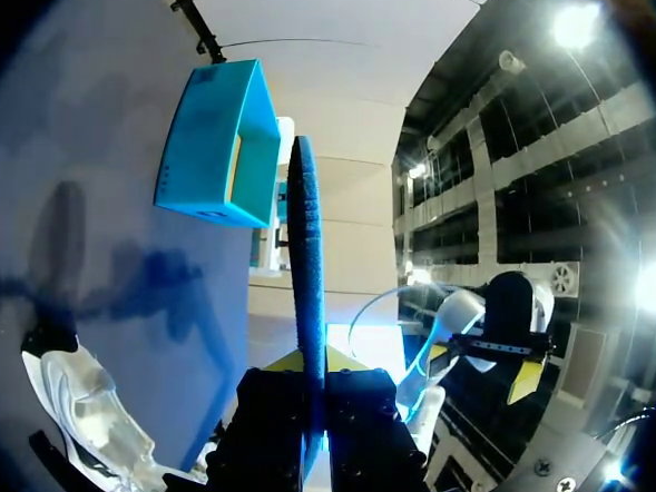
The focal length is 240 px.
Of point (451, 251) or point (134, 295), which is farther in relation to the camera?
point (451, 251)

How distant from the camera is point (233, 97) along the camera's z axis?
32.0 cm

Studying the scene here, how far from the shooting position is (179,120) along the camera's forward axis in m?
0.317

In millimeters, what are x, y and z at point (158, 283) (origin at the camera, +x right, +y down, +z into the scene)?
(-306, 65, 343)

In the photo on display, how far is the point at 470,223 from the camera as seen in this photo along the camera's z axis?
14.040ft

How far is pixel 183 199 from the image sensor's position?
12.43 inches

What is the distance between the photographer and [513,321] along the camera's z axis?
0.656ft

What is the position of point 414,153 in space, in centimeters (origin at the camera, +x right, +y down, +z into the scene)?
(249.2, -266.9, 605.6)

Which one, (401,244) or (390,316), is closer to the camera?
(390,316)

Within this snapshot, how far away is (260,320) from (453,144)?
17.709 feet

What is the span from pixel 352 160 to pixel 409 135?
12.297 feet

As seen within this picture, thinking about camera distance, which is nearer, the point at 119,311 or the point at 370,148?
the point at 119,311

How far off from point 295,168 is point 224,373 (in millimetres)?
836

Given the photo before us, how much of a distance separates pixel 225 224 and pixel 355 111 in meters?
2.175

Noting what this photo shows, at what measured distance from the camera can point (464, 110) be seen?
13.048 ft

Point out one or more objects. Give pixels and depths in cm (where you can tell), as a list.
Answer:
- shoe [87, 412]
- insole [307, 305]: 7.2 cm

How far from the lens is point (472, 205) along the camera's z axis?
4.172 meters

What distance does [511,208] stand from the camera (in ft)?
10.592
